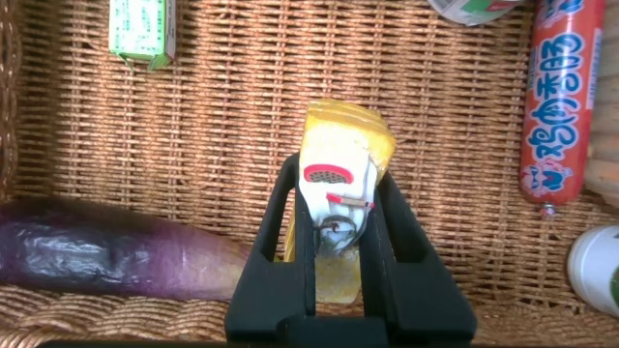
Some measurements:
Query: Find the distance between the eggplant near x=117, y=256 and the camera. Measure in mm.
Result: 146
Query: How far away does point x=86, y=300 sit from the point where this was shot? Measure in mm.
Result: 155
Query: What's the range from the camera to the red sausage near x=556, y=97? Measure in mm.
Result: 160
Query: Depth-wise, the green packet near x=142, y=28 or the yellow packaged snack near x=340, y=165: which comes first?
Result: yellow packaged snack
